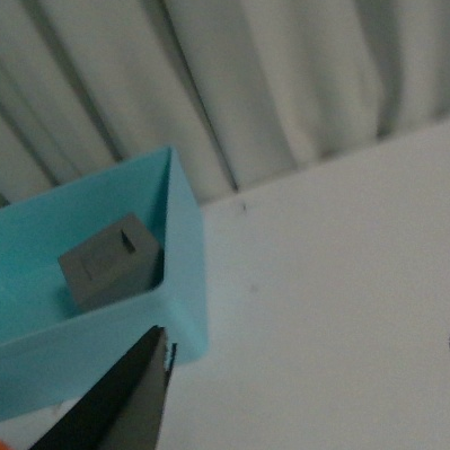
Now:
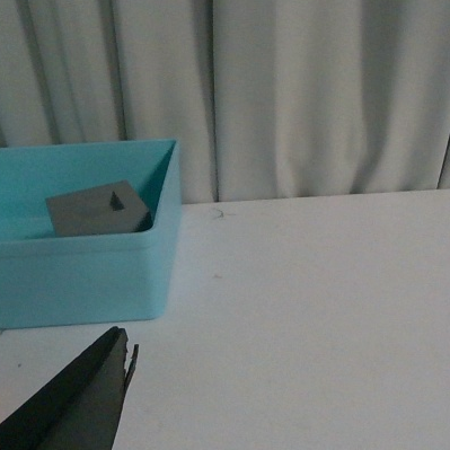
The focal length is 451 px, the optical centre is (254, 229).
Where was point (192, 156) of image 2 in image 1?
[194, 154]
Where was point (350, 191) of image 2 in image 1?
[376, 134]
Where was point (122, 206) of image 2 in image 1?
[133, 248]
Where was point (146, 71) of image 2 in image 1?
[114, 85]
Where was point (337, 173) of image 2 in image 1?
[357, 122]
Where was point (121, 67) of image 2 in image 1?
[87, 89]
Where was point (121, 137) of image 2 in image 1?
[115, 157]
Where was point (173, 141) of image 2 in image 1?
[167, 149]
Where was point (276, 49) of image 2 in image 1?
[247, 13]
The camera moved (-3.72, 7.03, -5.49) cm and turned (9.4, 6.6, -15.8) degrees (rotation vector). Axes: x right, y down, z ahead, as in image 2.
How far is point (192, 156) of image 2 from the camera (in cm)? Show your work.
In image 1: (194, 154)
Lens distortion: small
Corrected for the turn = (194, 154) rotated by (-9.4, -6.6, 15.8) degrees = (155, 206)
Shift in y = 206 - 156 = 50 px
Pixels from centre = 206 - 229 = -23 px
Depth = (focal length × move down - pixels from centre × move ahead) / shift = (451 × 7.03 - (-23) × (-5.49)) / 50 = (3170.53 - 126.27) / 50 = 3044.26 / 50 = 60.9 cm
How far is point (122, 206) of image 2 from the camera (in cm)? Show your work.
In image 1: (133, 248)
Lens distortion: small
Corrected for the turn = (133, 248) rotated by (-9.4, -6.6, 15.8) degrees = (62, 281)
Shift in y = 281 - 206 = 75 px
Pixels from centre = 281 - 229 = 52 px
Depth = (focal length × move down - pixels from centre × move ahead) / shift = (451 × 7.03 - 52 × (-5.49)) / 75 = (3170.53 - (-285.48)) / 75 = 3456.01 / 75 = 46.1 cm
